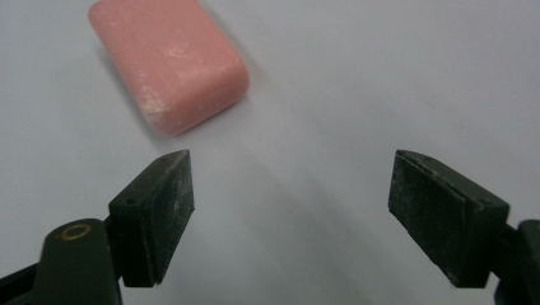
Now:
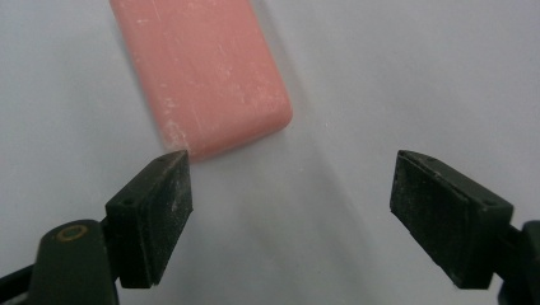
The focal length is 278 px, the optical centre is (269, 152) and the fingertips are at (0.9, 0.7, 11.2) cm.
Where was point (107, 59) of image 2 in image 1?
[94, 74]
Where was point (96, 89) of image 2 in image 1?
[86, 98]
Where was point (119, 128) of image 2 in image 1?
[107, 123]
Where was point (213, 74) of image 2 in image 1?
[174, 48]
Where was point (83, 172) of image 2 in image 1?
[79, 165]
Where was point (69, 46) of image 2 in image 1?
[63, 72]
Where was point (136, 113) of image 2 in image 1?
[120, 108]
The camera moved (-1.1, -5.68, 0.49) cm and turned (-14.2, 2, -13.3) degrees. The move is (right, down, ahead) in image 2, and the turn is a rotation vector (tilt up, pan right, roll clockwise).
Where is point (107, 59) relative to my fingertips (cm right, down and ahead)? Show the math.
Same point in image 1: (94, 74)
Lens distortion: small
With the camera's turn undone = (94, 74) rotated by (14.2, -2, 13.3) degrees = (91, -58)
Shift in y = -58 - 59 = -117 px
Pixels from centre = -58 - 152 = -210 px
Depth = (focal length * move down - pixels from centre * move ahead) / shift = (278 * (-5.68) - (-210) * 0.49) / (-117) = (-1579.04 - (-102.9)) / (-117) = -1476.14 / (-117) = 12.6 cm
Right of the camera = (x - centre x) * depth / focal length = (107 - 269) * 12.6 / 278 = -7.3 cm
Down from the camera = (y - centre y) * depth / focal length = (59 - 152) * 12.6 / 278 = -4.2 cm
Offset = (right, down, depth) - fingertips = (-7.3, -4.2, 12.6) - (0.9, 0.7, 11.2) = (-8.2, -4.9, 1.4) cm
Would the fingertips close on that exact spot? no
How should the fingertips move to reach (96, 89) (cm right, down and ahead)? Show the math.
Same point in image 1: (86, 98)
Lens distortion: small
With the camera's turn undone = (86, 98) rotated by (14.2, -2, 13.3) degrees = (79, -30)
Shift in y = -30 - 89 = -119 px
Pixels from centre = -30 - 152 = -182 px
Depth = (focal length * move down - pixels from centre * move ahead) / shift = (278 * (-5.68) - (-182) * 0.49) / (-119) = (-1579.04 - (-89.18)) / (-119) = -1489.86 / (-119) = 12.5 cm
Right of the camera = (x - centre x) * depth / focal length = (96 - 269) * 12.5 / 278 = -7.8 cm
Down from the camera = (y - centre y) * depth / focal length = (89 - 152) * 12.5 / 278 = -2.8 cm
Offset = (right, down, depth) - fingertips = (-7.8, -2.8, 12.5) - (0.9, 0.7, 11.2) = (-8.7, -3.5, 1.3) cm
Would the fingertips close on that exact spot? no
